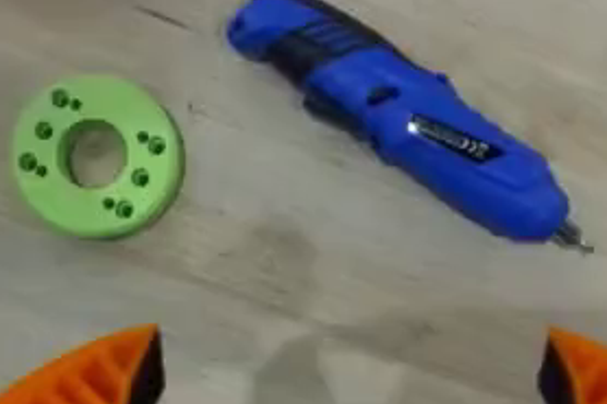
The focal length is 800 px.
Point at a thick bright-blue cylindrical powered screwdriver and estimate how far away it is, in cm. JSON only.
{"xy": [402, 112], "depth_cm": 40.7}
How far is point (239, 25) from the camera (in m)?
0.421
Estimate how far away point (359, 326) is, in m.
0.443
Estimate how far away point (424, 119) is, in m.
0.406
